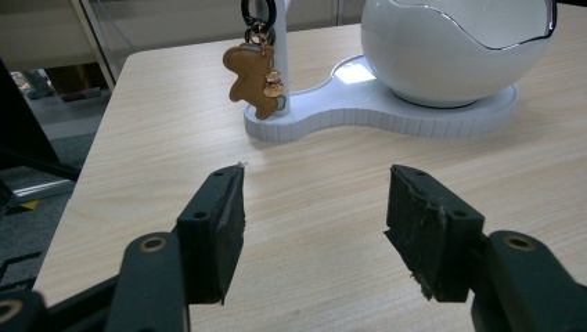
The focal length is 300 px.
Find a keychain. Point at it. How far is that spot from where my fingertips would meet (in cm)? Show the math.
Where the fingertips would meet: at (320, 183), depth: about 11.2 cm
Keychain: at (258, 86), depth: about 21.7 cm
Ahead = object depth - fingertip depth = 21.7 - 11.2 = 10.5 cm
Right of the fingertips: about -3.5 cm
Down from the fingertips: about -6.4 cm
Distance = sqrt(ahead^2 + right^2 + down^2) = sqrt(10.5^2 + (-3.5)^2 + (-6.4)^2) = 12.8 cm
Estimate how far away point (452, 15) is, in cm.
27.6
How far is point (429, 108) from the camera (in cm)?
24.4
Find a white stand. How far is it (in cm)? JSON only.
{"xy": [353, 100], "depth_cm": 25.9}
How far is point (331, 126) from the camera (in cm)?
25.2
